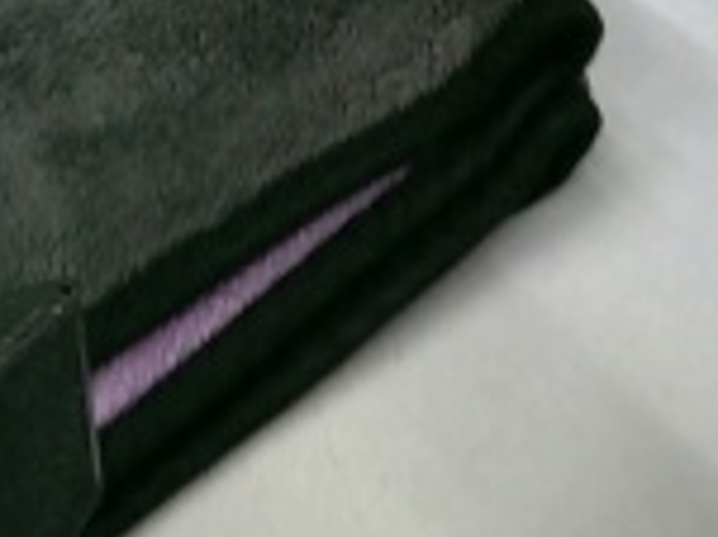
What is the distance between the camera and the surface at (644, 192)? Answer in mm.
178 mm

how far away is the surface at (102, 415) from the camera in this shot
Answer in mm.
163 mm

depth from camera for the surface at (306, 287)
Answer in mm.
168 mm

